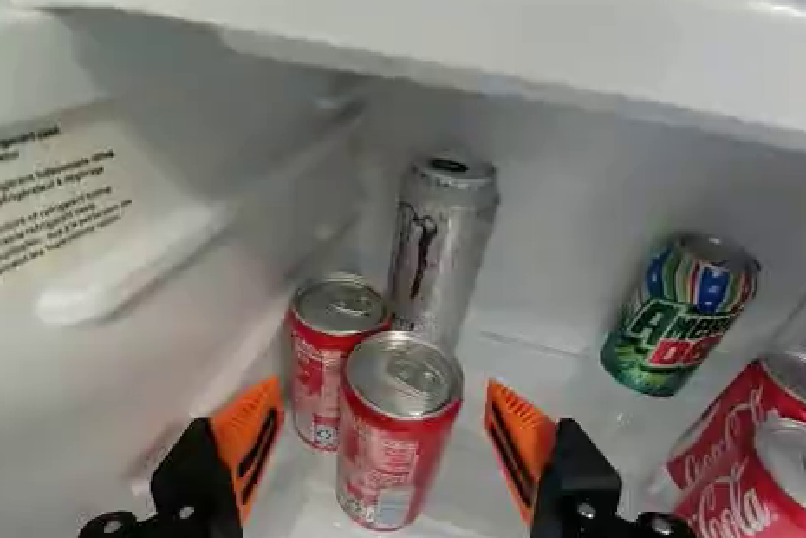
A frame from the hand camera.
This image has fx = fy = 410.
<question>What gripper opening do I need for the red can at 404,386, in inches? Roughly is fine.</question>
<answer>approx. 2in</answer>
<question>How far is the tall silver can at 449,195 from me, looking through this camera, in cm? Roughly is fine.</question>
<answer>approx. 25cm</answer>
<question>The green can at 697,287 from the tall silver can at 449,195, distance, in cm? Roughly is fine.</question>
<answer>approx. 18cm</answer>
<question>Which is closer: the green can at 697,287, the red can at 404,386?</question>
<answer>the red can</answer>
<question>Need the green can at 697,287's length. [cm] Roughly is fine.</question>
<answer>approx. 13cm</answer>
